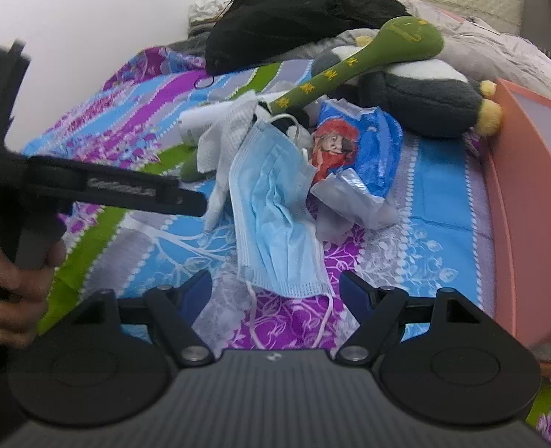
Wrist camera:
Q: From where this photo was taken, how far away is pixel (372, 204)?
A: Estimated at 213 mm.
Q: Please determine whether pixel (92, 116) is closer to the camera than pixel (458, 241). Reply YES or NO.
A: NO.
Q: Estimate how far from the lens pixel (98, 192) is.
A: I'd say 115 mm.
Q: What depth does the camera see pixel (488, 259) at?
A: 208 mm.
Q: How much distance separates the camera from pixel (262, 91)?
A: The depth is 493 mm.
Q: What's the range from the camera to pixel (303, 268)?
A: Estimated at 218 mm.
Q: So how far is pixel (92, 116) from pixel (262, 91)?
A: Just about 461 mm.
